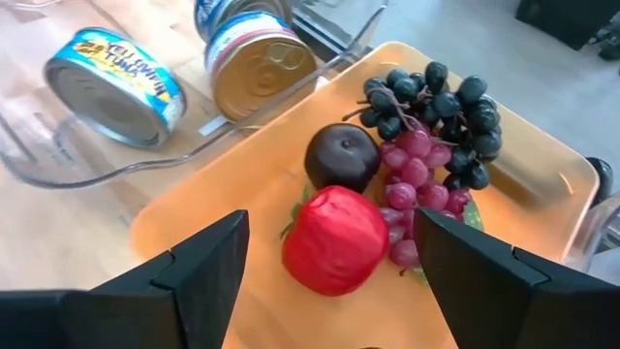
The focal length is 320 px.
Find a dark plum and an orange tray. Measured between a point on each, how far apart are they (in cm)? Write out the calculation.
Dark plum: pixel (341, 157), depth ≈ 21.7 cm
Orange tray: pixel (552, 160), depth ≈ 23.9 cm
Difference in the image plane ≈ 16.4 cm
Depth difference = 23.9 - 21.7 = 2.2 cm
Distance = √(difference in the image plane² + depth difference²) = √(16.4² + 2.2²) = 16.5 cm
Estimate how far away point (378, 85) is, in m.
0.242
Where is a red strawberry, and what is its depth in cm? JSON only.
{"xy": [334, 240], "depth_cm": 17.7}
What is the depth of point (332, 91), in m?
0.240
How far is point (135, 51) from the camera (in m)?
0.199
